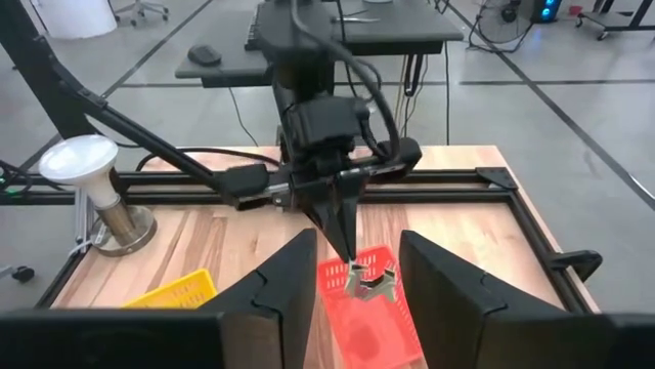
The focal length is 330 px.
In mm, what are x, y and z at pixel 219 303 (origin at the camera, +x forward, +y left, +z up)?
(61, 20, -22)

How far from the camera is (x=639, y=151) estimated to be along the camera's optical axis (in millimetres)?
2176

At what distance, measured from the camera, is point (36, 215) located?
1748mm

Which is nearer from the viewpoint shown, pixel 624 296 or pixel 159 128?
pixel 624 296

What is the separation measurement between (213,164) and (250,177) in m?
0.441

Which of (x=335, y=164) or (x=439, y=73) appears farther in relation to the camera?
(x=439, y=73)

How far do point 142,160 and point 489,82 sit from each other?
305.1cm

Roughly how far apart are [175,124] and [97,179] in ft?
7.295

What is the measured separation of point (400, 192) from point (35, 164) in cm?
253.0

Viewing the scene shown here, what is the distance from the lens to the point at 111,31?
4.017m

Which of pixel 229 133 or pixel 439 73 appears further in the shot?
pixel 439 73

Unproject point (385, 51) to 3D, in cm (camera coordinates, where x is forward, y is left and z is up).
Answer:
(90.8, -15.8, 36.7)

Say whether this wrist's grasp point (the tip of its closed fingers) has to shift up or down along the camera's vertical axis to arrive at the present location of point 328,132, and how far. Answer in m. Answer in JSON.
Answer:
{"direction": "up", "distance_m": 0.061}

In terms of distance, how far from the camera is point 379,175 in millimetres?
353

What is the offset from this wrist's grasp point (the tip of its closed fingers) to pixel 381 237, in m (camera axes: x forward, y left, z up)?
(0.445, -0.079, -0.067)

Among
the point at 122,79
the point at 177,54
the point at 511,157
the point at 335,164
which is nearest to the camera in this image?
the point at 335,164

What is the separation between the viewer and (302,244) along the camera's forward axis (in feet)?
0.301

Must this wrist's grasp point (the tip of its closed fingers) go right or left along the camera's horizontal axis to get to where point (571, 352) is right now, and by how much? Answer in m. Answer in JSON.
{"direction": "right", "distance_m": 0.019}

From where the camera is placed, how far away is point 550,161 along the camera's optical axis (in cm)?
210.8

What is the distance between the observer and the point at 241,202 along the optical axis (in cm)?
31.1

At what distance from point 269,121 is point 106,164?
2.089m

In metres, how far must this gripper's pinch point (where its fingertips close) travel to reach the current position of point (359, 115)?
0.184

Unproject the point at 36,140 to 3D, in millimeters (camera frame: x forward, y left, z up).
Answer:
(2322, 2055, 316)

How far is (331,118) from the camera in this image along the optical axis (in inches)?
10.51

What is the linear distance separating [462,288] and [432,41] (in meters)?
0.958

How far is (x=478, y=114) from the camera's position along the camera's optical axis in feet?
8.403

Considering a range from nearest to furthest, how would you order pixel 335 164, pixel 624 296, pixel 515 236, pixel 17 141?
pixel 335 164
pixel 515 236
pixel 624 296
pixel 17 141
